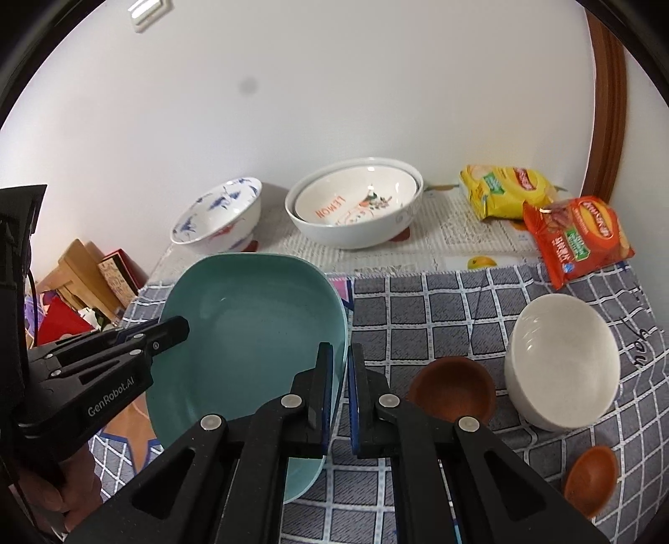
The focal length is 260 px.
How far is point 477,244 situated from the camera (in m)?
0.311

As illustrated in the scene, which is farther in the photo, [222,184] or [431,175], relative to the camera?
[222,184]

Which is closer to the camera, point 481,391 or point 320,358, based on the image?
point 320,358

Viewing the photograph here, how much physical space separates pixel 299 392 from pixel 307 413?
0.036 ft

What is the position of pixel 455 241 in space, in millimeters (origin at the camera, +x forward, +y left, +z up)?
(323, -159, 59)

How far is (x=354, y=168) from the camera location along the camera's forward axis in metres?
0.403

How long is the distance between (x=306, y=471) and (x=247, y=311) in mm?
109

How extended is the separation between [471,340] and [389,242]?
0.579ft

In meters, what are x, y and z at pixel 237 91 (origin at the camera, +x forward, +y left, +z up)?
(0.313, 0.170, 0.323)

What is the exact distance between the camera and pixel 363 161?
15.79 inches

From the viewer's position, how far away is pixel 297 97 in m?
0.331

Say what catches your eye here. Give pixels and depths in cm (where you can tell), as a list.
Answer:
- brown bowl [453, 389]: 18.8 cm
- pale printed mat [455, 238]: 32.6 cm
- red-orange packet [581, 238]
- yellow packet [501, 188]: 30.0 cm
- small brown dish [591, 477]
- white bowl [564, 359]

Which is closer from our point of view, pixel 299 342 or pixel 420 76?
pixel 299 342

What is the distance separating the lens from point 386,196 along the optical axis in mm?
393

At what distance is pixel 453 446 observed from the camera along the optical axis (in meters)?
0.060

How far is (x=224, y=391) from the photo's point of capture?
0.485 feet

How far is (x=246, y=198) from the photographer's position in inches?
17.47

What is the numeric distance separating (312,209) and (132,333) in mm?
317
